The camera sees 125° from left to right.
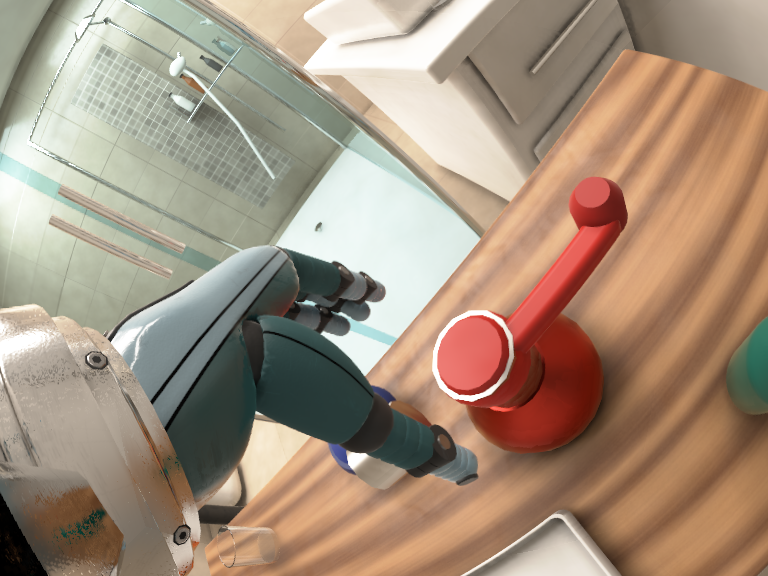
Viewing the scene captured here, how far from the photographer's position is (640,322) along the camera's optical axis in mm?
242

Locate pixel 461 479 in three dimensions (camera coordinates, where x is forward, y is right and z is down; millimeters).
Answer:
(111, 28, 68)

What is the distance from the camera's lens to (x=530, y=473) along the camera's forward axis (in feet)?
0.85

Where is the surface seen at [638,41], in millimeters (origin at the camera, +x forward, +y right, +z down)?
(802, 904, -876)

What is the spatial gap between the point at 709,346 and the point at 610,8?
1063mm

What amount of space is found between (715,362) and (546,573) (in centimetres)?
21.9

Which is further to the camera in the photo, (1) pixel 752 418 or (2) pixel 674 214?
(2) pixel 674 214

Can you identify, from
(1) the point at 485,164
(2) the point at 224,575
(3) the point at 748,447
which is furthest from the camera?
(1) the point at 485,164

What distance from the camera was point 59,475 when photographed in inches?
0.71

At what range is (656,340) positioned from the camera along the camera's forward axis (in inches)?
8.93

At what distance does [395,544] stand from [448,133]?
111.1cm

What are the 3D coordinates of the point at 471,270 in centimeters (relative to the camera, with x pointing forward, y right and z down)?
(38.7, 9.8, -2.0)

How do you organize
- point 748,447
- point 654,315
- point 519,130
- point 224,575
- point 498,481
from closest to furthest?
point 748,447 → point 654,315 → point 498,481 → point 224,575 → point 519,130

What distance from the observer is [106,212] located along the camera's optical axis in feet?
1.99

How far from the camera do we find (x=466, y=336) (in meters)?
0.21

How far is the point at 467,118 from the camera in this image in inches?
32.48

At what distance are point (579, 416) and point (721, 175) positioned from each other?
26.6 cm

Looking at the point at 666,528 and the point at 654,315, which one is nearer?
the point at 666,528

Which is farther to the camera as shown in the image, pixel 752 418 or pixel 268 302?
pixel 752 418

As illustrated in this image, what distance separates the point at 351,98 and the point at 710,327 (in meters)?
2.75

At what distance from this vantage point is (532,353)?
0.693 ft

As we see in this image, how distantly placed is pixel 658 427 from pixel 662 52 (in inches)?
51.62

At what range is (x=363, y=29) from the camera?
0.74 metres
